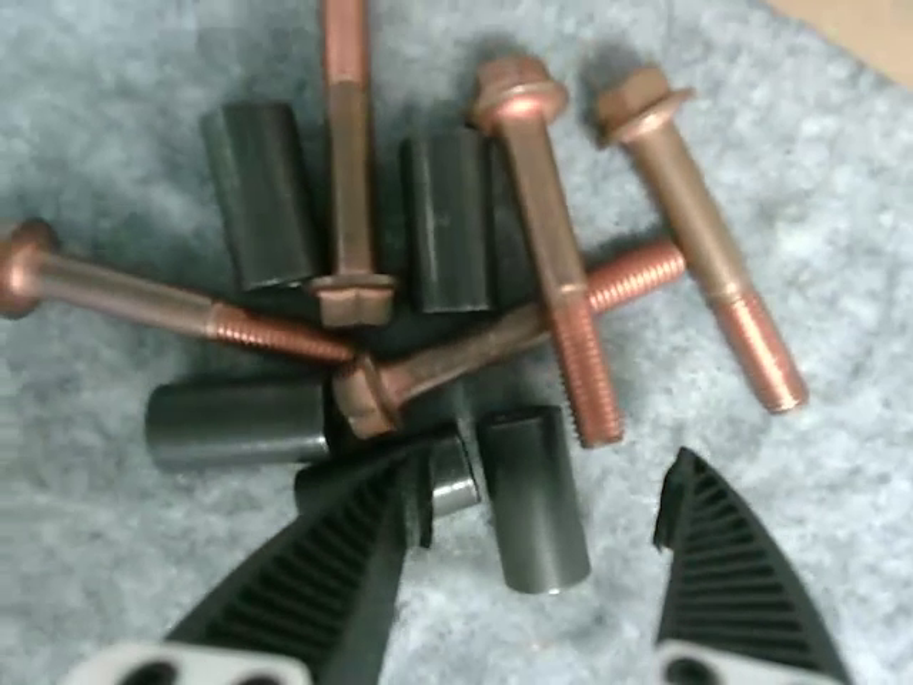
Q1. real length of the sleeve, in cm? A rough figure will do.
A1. 4 centimetres

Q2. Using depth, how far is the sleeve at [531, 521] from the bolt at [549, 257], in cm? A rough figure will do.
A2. 5 centimetres

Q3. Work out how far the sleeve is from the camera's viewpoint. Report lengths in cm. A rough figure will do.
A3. 12 centimetres

